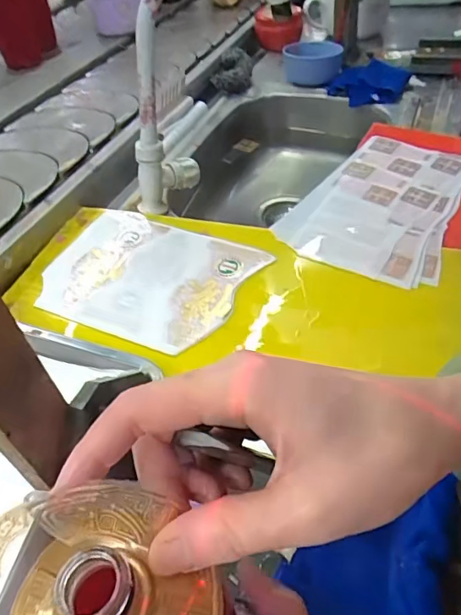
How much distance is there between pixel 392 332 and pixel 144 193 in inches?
14.37

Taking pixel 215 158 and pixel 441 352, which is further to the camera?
pixel 215 158

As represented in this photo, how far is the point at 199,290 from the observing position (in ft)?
1.715

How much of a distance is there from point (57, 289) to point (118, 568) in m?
0.428

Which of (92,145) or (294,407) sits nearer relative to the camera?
(294,407)

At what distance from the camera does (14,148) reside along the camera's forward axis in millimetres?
748

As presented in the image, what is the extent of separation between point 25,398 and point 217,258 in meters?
0.327

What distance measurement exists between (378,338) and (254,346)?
0.392 feet

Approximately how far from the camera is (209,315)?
0.502 meters

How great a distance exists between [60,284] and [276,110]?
1.880ft

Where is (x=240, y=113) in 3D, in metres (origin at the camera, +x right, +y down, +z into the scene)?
(0.019, -0.358, 0.878)

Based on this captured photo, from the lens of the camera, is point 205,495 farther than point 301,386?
Yes

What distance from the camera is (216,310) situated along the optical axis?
50.6 centimetres

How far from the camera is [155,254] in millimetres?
570

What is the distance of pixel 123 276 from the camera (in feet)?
1.809

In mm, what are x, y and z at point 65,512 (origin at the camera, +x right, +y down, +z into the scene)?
(-58, 72, 175)

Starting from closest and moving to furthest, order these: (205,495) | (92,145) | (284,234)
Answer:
(205,495), (284,234), (92,145)

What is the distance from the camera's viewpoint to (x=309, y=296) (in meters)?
0.502

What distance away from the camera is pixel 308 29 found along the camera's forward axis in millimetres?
1034

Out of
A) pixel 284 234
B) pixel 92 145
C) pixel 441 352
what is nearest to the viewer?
pixel 441 352

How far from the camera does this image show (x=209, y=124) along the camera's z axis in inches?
32.95

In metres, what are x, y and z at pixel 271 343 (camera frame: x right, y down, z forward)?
(0.041, 0.034, 0.473)

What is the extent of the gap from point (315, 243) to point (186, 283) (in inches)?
6.34
